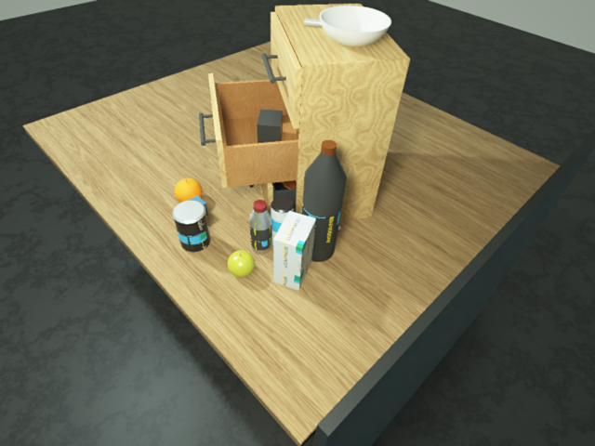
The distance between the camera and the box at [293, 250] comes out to 32.0 inches.
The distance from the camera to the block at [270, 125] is 38.5 inches.
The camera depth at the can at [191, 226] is 35.4 inches.
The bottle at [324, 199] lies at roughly 32.1 inches from the camera.
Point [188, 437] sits 57.7 inches from the camera.
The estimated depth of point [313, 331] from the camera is 33.0 inches.
